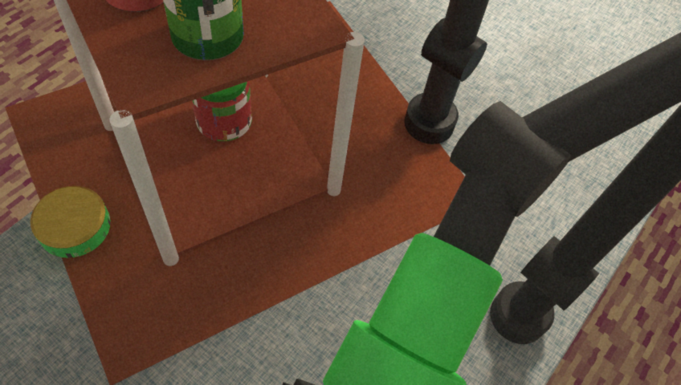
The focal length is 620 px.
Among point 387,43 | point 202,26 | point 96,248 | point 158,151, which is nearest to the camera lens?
point 202,26

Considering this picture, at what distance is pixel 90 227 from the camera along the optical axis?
0.726 meters

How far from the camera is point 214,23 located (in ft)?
1.701

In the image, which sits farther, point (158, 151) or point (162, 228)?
point (158, 151)

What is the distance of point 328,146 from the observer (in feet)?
2.815

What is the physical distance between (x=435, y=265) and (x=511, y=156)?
82 mm

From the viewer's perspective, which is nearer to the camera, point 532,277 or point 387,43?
point 532,277

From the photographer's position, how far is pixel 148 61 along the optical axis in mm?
552

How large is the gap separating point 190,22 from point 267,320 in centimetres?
36.0

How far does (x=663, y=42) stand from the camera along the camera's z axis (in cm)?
40.0

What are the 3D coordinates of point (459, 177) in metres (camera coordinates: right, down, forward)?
(0.164, -0.020, 0.849)

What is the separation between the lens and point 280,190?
2.642 feet

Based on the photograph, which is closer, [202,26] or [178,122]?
[202,26]

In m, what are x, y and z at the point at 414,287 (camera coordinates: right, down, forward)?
(0.045, 0.058, 0.374)

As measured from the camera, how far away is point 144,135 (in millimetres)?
832

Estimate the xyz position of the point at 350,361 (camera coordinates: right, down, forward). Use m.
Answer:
(0.006, 0.102, 0.372)

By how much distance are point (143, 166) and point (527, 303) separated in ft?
1.402

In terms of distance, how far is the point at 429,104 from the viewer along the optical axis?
82.7 centimetres

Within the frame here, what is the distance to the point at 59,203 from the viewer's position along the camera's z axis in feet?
2.424

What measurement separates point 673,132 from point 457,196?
213 millimetres

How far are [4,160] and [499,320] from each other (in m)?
1.558

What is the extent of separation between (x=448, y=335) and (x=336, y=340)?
0.366 metres

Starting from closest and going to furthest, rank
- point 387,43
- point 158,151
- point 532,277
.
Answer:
1. point 532,277
2. point 158,151
3. point 387,43
